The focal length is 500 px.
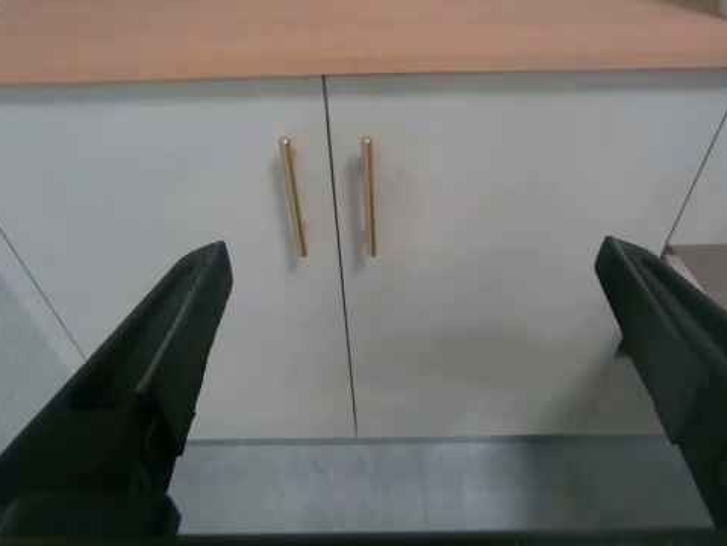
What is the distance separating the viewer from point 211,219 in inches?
23.20

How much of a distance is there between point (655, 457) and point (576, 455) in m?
0.162

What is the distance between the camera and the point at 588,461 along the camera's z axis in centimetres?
99.5

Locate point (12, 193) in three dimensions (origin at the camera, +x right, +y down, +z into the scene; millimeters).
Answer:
(-396, -90, 565)

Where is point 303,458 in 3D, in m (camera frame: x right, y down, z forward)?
(-0.126, 0.393, 1.043)

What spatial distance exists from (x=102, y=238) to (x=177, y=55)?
0.254 meters

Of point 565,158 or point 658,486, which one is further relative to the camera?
point 658,486

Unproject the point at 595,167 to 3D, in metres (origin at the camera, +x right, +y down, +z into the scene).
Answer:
(0.259, -0.117, 0.539)

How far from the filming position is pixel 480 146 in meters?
0.522

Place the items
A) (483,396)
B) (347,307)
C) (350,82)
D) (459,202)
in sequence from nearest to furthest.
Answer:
(350,82), (459,202), (347,307), (483,396)

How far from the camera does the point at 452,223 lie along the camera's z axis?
0.594m

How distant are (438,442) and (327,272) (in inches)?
22.98

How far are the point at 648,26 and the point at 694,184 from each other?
0.185 metres

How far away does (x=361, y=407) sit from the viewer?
87.4cm

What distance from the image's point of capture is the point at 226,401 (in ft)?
2.792

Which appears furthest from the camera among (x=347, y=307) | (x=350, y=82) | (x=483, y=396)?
(x=483, y=396)

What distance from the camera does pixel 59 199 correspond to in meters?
0.570

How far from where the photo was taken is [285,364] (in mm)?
783

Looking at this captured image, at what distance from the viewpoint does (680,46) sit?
0.471 meters

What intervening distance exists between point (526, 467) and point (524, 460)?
0.053ft

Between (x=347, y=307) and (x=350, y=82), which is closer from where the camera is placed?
(x=350, y=82)

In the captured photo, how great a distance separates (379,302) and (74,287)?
407 mm
